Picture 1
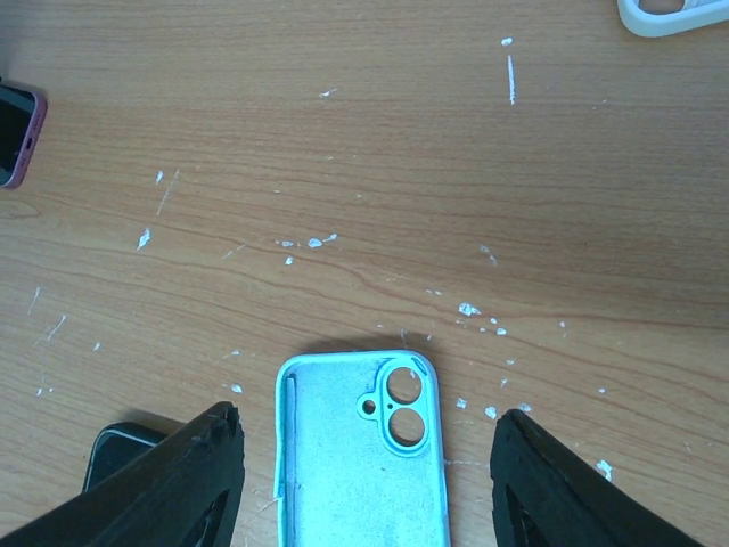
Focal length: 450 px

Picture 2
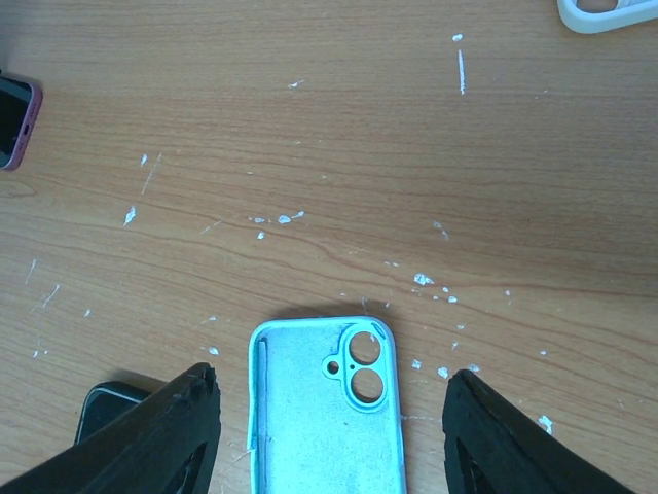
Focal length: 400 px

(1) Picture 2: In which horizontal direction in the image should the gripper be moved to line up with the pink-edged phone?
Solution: left
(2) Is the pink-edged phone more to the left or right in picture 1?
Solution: left
